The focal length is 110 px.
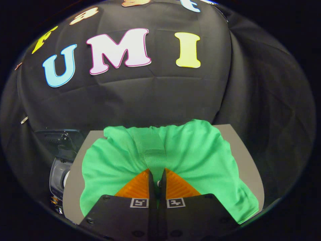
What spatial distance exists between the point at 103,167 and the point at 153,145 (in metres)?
0.09

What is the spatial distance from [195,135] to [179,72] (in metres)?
0.54

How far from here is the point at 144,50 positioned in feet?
1.55

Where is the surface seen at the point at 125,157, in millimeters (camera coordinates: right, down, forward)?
(-55, 65, 153)

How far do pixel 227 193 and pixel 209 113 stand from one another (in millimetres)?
790

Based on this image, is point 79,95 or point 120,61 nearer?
point 120,61

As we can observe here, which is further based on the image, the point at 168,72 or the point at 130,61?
the point at 168,72

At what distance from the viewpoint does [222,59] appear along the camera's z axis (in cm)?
52.0

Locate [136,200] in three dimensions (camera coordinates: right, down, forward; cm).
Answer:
(-1.9, 7.2, 6.3)

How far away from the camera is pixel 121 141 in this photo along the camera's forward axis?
17.8 centimetres

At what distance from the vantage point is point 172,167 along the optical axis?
14.0 cm

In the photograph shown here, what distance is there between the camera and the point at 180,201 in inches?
2.41

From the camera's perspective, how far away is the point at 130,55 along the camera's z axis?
474 mm

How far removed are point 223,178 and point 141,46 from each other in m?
0.67

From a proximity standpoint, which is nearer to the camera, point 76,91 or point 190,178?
point 190,178

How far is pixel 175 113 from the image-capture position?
0.76 meters

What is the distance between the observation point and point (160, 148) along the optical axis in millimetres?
170
